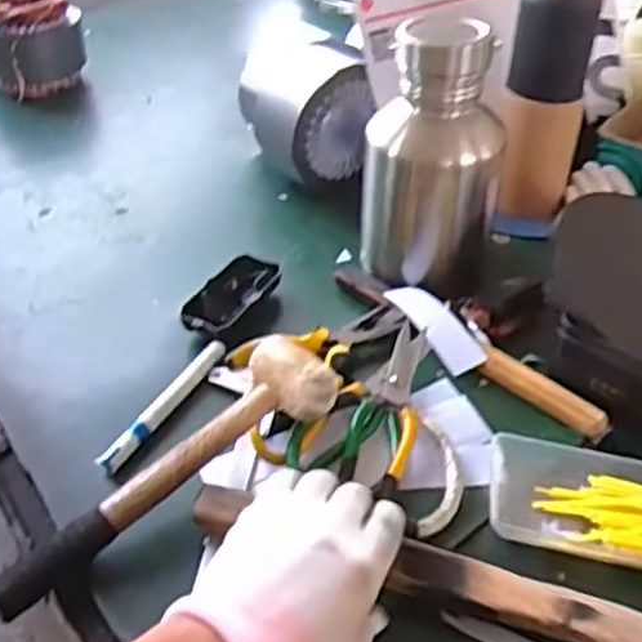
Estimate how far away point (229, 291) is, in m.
0.658
